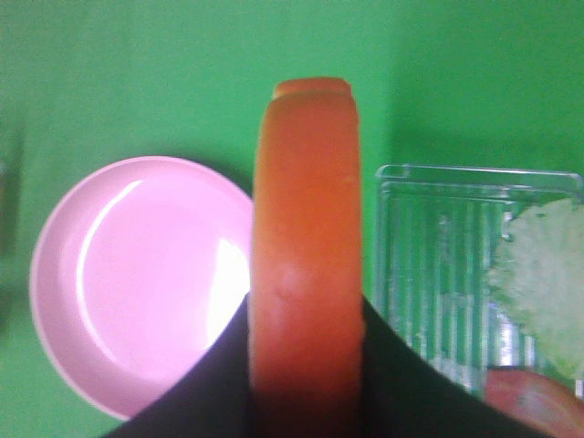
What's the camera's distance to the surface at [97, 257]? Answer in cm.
38.6cm

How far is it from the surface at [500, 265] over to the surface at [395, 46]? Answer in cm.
19.4cm

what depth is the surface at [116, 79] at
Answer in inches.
16.0in

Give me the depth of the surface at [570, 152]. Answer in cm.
35.4cm

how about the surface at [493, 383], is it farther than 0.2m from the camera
yes

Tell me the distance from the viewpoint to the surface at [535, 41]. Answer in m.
0.363m

